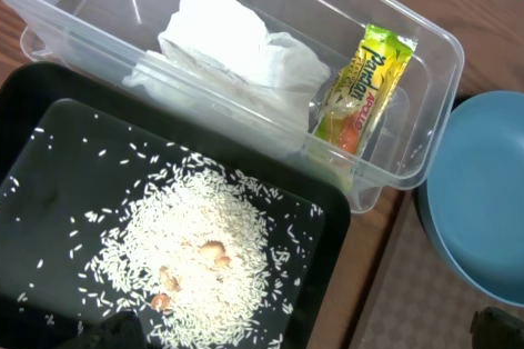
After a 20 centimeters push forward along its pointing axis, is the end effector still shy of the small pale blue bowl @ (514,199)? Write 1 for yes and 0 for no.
1
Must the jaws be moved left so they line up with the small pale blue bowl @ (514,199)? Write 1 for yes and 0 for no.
0
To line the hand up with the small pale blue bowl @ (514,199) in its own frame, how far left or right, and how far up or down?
right 22.2 centimeters, then down 9.4 centimeters
